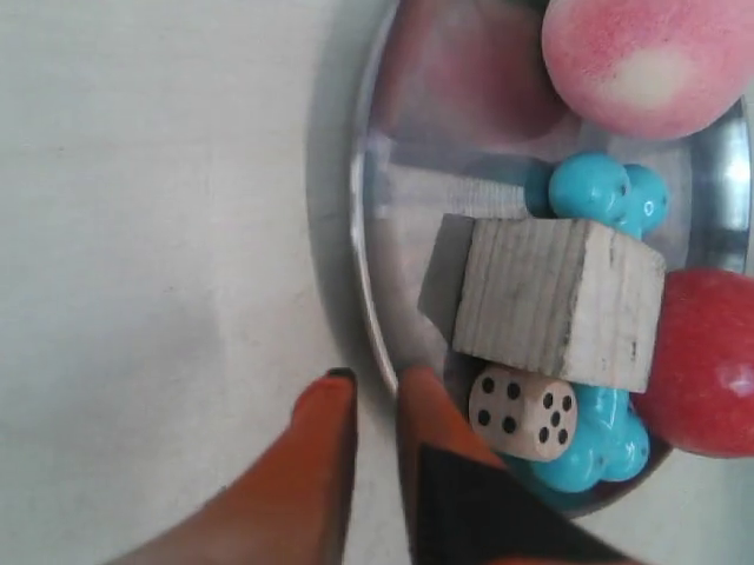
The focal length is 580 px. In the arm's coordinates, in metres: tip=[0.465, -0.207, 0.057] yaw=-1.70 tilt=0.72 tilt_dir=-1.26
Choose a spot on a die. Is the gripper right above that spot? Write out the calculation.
Die: pixel (523, 411)
Going straight down, the gripper lands at: (245, 354)
Gap right in the picture ≈ 0.087 m
Gap up in the picture ≈ -0.028 m
Picture right, in the arm's axes = (cos(yaw), sin(yaw)) = (cos(-1.70), sin(-1.70)) = (-0.129, -0.992)
Picture up, in the arm's axes = (-sin(yaw), cos(yaw)) = (0.992, -0.129)
Move = gap right × picture right + gap up × picture up = 0.087 × (-0.129, -0.992) + (-0.028) × (0.992, -0.129) = (-0.039, -0.083) m
New position = tip + move = (0.465, -0.207) + (-0.039, -0.083) = (0.426, -0.290) m
Distance to move = √((-0.039)² + (-0.083)²) = 0.092 m
Lined up (within 0.02 m)? 0.092 ≥ 0.02, so no
